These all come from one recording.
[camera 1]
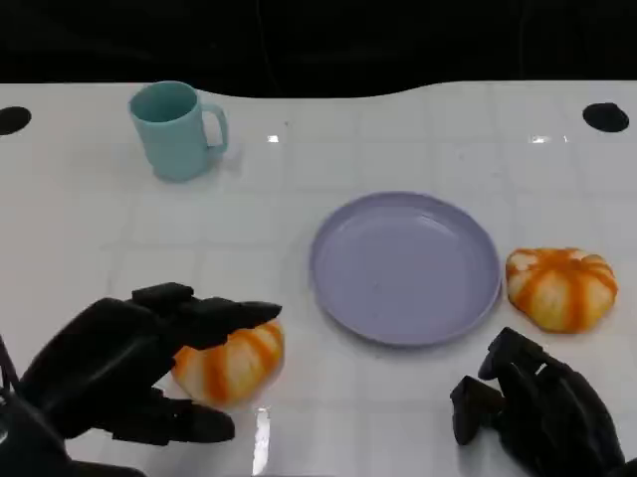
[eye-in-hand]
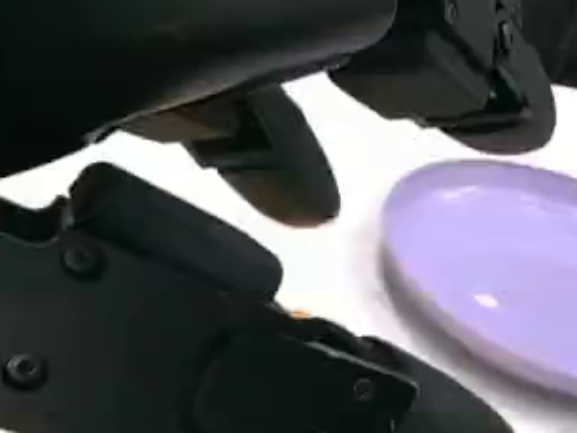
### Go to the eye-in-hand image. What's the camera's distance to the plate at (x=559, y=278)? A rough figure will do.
about 40cm

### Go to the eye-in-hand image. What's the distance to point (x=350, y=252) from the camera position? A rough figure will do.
about 40cm

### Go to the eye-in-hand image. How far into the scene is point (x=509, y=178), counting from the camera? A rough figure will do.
about 46cm

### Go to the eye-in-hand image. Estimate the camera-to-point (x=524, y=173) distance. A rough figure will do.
about 46cm

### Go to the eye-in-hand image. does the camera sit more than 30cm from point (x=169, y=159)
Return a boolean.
true

